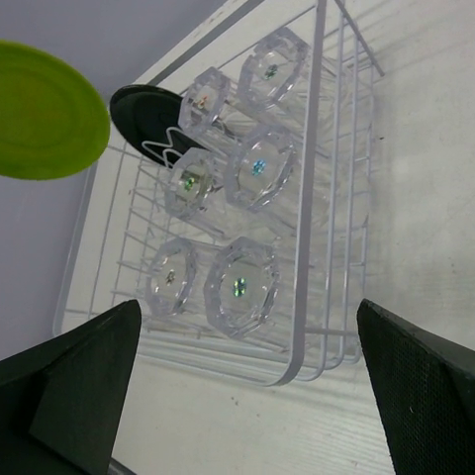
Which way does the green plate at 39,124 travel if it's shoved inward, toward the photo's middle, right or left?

right

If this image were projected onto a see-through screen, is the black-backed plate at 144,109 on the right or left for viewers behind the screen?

right

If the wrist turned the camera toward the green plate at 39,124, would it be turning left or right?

left

